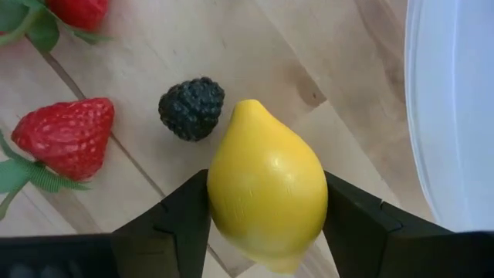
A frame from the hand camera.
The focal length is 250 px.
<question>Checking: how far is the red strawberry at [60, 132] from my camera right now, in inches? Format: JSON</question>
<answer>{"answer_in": 3}</answer>
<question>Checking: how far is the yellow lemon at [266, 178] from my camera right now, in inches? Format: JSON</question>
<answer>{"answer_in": 3}</answer>
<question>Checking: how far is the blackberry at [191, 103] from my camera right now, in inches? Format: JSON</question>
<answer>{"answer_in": 4}</answer>
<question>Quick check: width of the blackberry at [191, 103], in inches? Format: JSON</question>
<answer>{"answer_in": 1}</answer>
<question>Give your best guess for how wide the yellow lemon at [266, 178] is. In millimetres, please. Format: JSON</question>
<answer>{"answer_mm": 44}</answer>
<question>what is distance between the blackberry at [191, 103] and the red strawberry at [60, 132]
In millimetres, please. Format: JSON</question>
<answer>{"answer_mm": 46}</answer>
